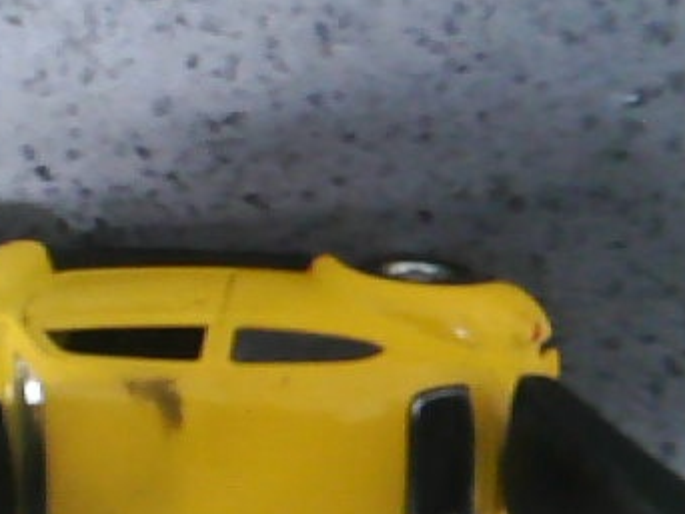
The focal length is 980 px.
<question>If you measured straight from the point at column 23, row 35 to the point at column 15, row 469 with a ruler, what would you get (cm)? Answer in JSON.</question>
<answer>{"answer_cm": 6.5}</answer>
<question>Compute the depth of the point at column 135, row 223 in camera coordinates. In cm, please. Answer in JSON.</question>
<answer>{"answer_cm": 14.6}</answer>
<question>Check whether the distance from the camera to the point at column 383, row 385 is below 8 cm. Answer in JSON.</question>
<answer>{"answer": false}</answer>
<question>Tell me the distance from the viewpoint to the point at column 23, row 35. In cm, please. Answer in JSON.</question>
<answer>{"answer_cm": 14.0}</answer>
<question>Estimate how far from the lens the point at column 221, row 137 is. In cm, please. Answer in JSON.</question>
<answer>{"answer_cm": 14.4}</answer>
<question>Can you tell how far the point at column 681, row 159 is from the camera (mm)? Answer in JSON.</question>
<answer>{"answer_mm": 148}</answer>
